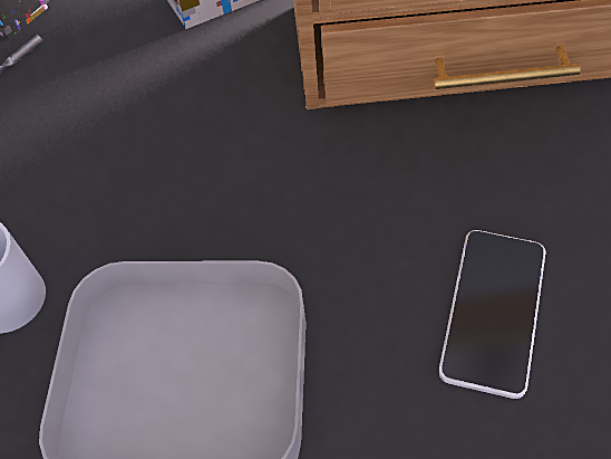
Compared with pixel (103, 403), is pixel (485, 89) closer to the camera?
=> no
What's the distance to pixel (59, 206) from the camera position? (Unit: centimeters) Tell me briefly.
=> It's about 75.5 cm away.
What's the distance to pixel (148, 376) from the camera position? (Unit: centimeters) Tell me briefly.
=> Estimated at 65.0 cm.
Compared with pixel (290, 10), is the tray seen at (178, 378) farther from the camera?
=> no
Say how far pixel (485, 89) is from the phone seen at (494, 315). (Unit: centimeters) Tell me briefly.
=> It comes to 26.8 cm.
